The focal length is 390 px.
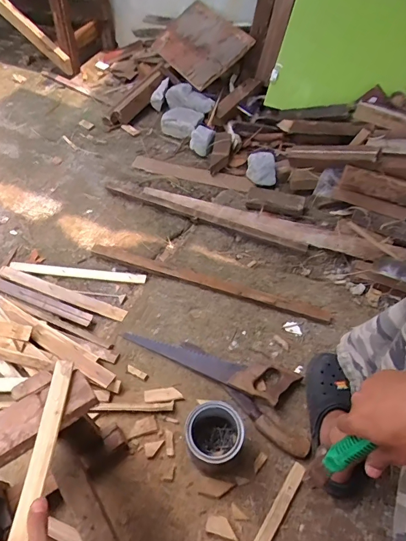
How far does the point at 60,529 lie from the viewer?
73.1cm

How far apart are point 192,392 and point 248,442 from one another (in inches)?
6.32

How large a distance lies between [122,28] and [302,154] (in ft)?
3.147

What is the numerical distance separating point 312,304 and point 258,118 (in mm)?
745

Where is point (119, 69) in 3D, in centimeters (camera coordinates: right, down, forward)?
(-34.3, -82.3, 158.9)

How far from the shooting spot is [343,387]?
82.3 centimetres

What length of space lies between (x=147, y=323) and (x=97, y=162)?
61.3 centimetres

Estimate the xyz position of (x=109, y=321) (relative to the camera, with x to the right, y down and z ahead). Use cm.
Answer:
(-24.3, 13.4, 101.3)

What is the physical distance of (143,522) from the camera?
2.460 feet

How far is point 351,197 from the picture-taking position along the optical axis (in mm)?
1183

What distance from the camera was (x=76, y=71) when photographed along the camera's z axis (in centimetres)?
161.4

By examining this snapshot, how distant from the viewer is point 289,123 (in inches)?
51.73

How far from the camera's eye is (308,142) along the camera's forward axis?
4.445 feet

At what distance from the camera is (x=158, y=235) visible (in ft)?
3.769

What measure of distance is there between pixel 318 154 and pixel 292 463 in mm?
920

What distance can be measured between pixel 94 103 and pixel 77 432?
1.232 meters

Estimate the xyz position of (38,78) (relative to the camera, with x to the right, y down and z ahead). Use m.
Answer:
(-0.674, -0.785, 1.589)

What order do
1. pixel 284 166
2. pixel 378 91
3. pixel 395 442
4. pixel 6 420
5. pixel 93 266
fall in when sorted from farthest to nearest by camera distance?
pixel 378 91, pixel 284 166, pixel 93 266, pixel 6 420, pixel 395 442

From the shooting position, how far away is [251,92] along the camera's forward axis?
4.795 ft

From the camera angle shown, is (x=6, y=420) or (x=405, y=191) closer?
(x=6, y=420)

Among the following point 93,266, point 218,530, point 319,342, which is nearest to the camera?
point 218,530
